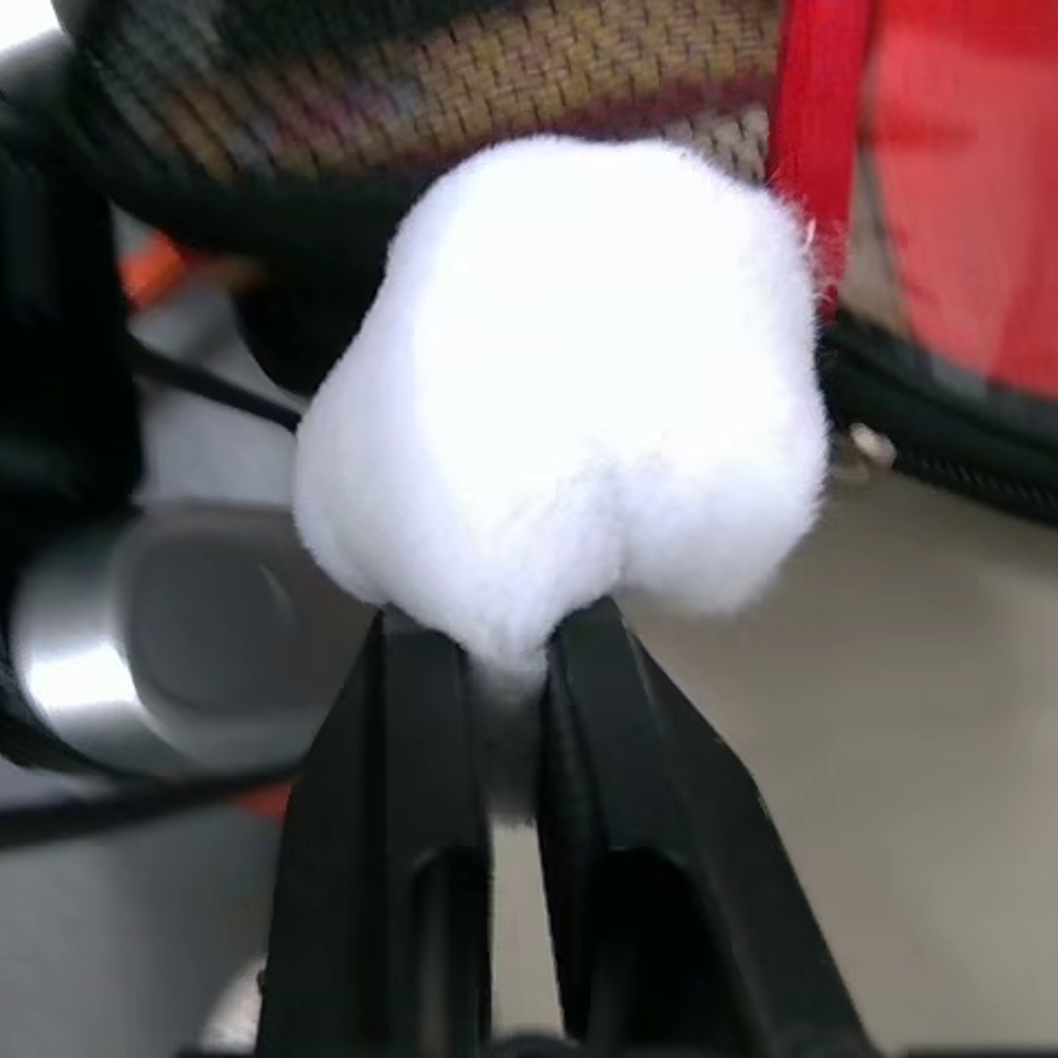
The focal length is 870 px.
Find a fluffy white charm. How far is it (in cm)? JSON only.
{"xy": [569, 375], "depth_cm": 7.6}
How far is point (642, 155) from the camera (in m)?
0.09
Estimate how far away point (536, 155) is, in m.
0.09
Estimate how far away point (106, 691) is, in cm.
23.6
